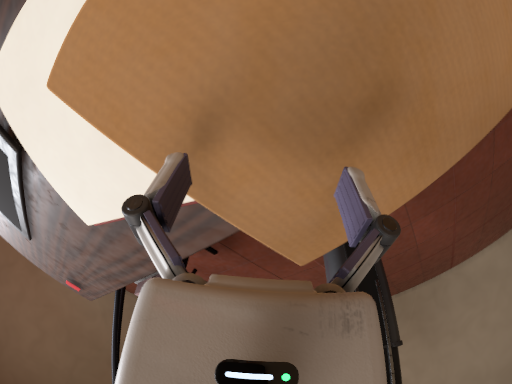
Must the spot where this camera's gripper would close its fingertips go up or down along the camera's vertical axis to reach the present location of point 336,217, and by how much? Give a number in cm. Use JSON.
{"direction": "down", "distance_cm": 3.8}

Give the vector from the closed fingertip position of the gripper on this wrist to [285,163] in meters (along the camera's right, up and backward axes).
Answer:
(0.017, 0.010, -0.030)

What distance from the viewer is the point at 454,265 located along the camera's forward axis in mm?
2021

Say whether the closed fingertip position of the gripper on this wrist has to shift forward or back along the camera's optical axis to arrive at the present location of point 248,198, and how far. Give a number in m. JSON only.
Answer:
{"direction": "forward", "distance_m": 0.050}

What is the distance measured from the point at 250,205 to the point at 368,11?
17.9 cm

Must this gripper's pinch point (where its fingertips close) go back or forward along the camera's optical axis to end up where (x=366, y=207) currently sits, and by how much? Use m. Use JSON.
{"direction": "back", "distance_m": 0.036}

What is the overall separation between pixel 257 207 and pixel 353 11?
0.566 feet

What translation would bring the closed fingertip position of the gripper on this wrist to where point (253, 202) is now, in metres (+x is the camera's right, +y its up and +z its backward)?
(-0.008, -0.021, -0.054)

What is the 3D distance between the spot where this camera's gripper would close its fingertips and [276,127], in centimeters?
3.6

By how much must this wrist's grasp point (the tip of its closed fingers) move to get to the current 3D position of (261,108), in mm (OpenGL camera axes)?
(-2, 44, -1)

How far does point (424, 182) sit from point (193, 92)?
241 mm

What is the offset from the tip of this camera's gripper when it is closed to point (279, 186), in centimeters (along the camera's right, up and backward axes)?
(1.4, -0.7, -4.4)

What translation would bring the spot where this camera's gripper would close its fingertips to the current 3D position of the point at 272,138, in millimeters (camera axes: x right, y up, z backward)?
(6, 26, -16)

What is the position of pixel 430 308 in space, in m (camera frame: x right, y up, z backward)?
(2.398, -1.601, -1.999)

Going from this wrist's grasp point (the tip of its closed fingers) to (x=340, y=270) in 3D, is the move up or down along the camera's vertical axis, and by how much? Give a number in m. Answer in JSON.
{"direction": "down", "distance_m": 0.042}

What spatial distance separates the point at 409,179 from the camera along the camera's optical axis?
186 mm

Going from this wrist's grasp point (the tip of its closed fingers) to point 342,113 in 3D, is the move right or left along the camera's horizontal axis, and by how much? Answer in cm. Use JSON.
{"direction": "right", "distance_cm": 5.6}

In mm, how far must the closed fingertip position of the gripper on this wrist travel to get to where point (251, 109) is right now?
44

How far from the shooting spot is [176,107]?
0.429 feet

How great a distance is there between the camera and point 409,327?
2.059m
